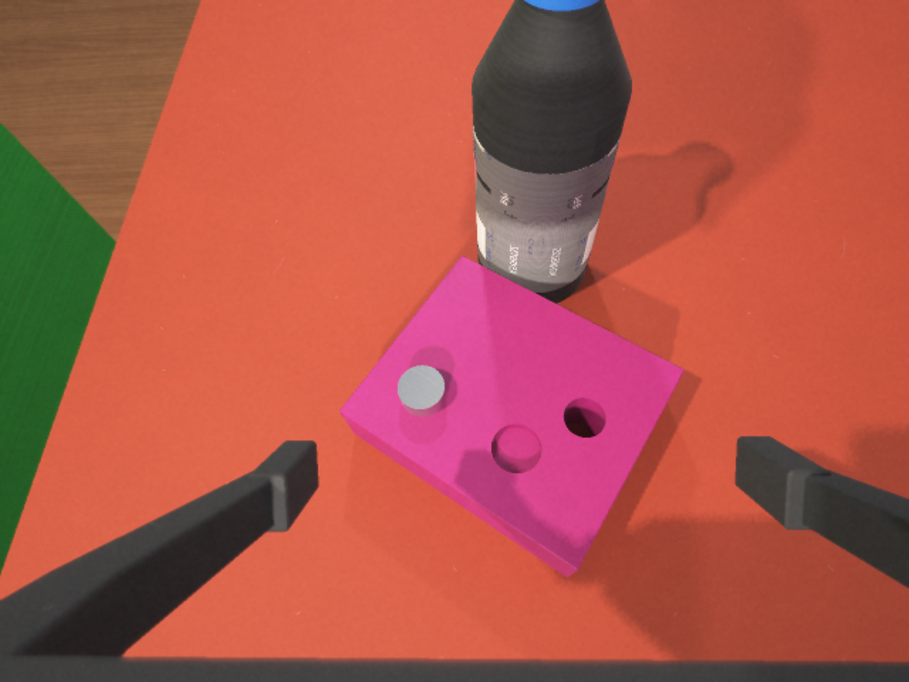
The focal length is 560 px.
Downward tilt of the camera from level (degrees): 62
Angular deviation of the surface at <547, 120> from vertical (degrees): 27
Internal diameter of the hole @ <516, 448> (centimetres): 2.1
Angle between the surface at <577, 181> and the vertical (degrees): 0
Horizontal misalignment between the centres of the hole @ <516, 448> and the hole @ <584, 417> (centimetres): 3.1
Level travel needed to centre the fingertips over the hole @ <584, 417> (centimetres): 5.0
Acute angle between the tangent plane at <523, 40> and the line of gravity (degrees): 27
